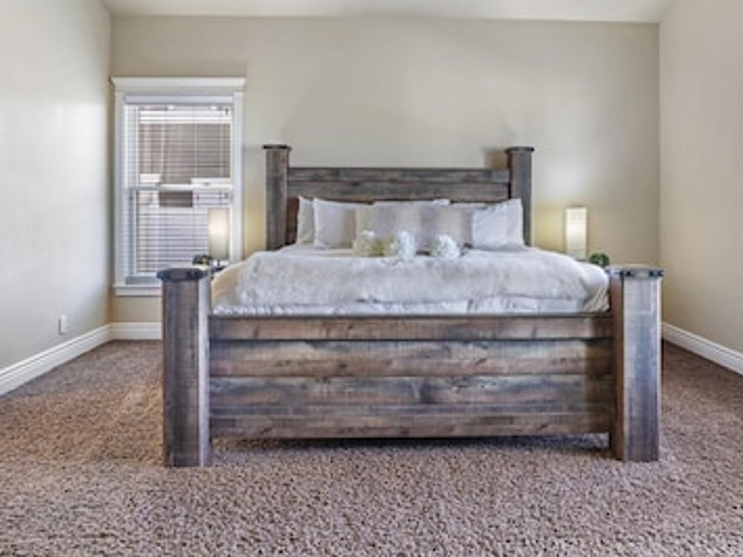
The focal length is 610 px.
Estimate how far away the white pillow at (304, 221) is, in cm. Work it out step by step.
Edge pixels: (306, 198), (304, 245)
True size: about 37.8 cm
Apparent size = sqrt((306 - 304)^2 + (245 - 198)^2) = 47 px
Depth = focal length * true size / apparent size = 610 * 37.8 / 47 = 490.6 cm
